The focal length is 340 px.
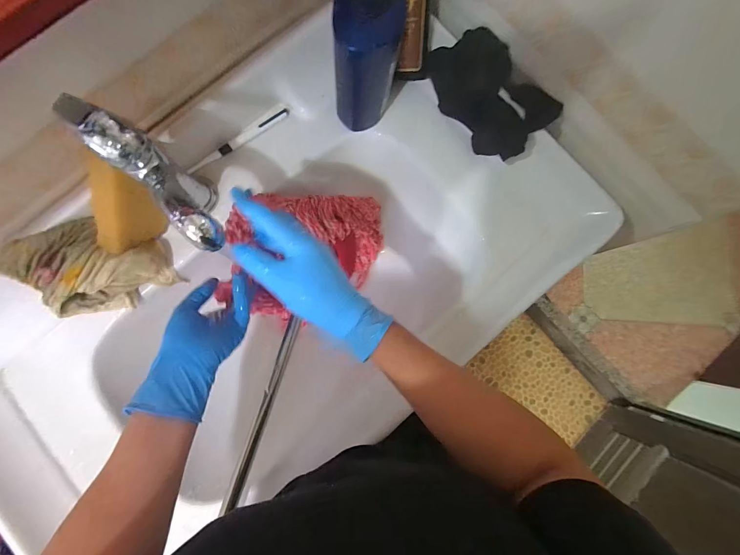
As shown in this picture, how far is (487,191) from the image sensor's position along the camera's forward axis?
1.611 ft

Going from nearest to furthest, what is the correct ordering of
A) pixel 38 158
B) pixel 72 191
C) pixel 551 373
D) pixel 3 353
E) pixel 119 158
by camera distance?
pixel 119 158
pixel 38 158
pixel 72 191
pixel 3 353
pixel 551 373

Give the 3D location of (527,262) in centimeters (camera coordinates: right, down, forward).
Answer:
(21.9, -2.2, 47.3)

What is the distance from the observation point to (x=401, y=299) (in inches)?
20.15

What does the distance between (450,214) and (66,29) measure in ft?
1.52

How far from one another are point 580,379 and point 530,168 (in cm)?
109.5

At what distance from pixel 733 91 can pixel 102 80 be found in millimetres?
654

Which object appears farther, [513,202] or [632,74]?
[513,202]

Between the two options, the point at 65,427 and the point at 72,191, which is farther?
the point at 65,427

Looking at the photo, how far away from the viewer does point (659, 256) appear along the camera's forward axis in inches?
48.04

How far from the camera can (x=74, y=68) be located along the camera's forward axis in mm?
324

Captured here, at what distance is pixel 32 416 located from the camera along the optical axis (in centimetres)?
44.9

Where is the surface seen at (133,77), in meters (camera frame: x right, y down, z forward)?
(-0.246, -0.208, 0.355)

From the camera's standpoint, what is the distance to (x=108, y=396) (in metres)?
0.46

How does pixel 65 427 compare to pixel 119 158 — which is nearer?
pixel 119 158

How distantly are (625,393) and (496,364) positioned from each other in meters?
0.47

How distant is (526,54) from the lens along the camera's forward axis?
17.09 inches

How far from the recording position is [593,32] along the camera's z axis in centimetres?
35.3

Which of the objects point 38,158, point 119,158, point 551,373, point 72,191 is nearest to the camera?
point 119,158

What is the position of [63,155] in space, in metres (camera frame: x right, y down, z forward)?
(-0.330, -0.132, 0.367)

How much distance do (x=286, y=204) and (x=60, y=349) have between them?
0.37 meters

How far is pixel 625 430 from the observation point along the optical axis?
115.3 centimetres
